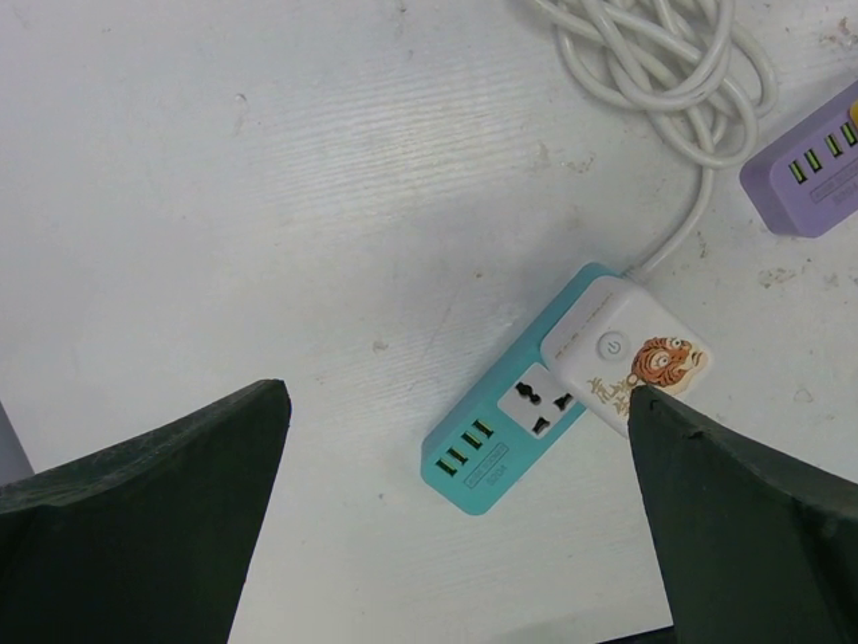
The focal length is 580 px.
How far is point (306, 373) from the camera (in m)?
0.347
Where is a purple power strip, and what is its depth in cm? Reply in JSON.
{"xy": [805, 197], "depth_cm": 30.2}
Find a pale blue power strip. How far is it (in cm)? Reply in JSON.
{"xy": [485, 446], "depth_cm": 33.0}
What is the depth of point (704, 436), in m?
0.102
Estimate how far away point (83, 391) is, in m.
0.344
